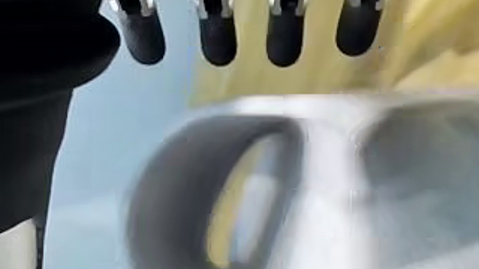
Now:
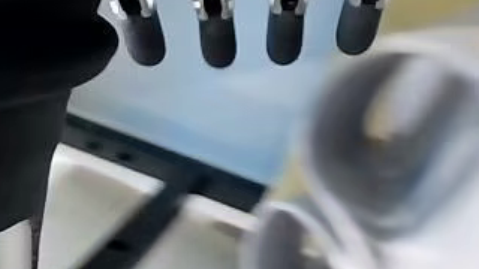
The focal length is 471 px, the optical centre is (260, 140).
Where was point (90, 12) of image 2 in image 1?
on the gripper
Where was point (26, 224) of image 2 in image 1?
on the gripper
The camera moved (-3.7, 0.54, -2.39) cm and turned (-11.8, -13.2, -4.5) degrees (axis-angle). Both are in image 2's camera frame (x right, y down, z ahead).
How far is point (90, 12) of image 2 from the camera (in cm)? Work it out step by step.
Match in image 1: it moves with the camera, so can't triangulate
Depth: about 6.5 cm
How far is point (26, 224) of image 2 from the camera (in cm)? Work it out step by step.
Match in image 1: it moves with the camera, so can't triangulate
Depth: about 7.9 cm
